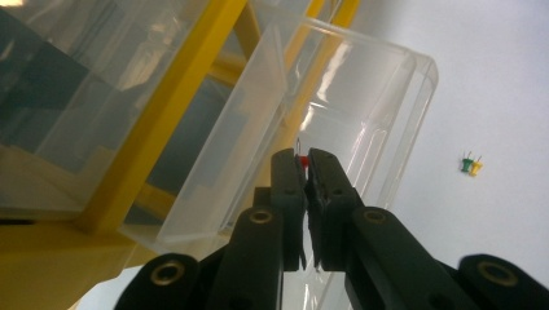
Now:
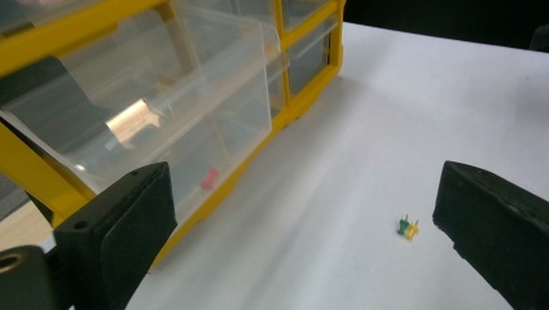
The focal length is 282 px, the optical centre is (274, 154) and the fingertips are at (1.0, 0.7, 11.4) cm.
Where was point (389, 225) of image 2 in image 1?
[452, 164]
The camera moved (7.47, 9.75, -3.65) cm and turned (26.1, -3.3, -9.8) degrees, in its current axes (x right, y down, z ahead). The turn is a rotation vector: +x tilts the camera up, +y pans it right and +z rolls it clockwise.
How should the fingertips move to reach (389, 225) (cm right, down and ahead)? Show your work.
Same point in image 1: (452, 164)
Lens distortion: small
With the camera's turn undone = (452, 164) rotated by (-26.1, 3.3, 9.8) degrees = (491, 349)
Disparity in y = 349 − 225 = 124 px
Pixels from centre = 349 − 154 = 195 px
Depth = (focal length × move down − pixels from centre × move ahead) ÷ disparity = (282 × 9.75 − 195 × (-3.65)) ÷ 124 = (2749.5 − (-711.75)) ÷ 124 = 3461.25 ÷ 124 = 27.9 cm
Right of the camera = (x − centre x) × depth ÷ focal length = (389 − 274) × 27.9 ÷ 282 = 11.4 cm
Down from the camera = (y − centre y) × depth ÷ focal length = (225 − 154) × 27.9 ÷ 282 = 7.0 cm
From the fingertips = (right, down, depth) − fingertips = (11.4, 7.0, 27.9) − (1.0, 0.7, 11.4) = (10.4, 6.3, 16.5) cm
Is that point where the fingertips would close? no
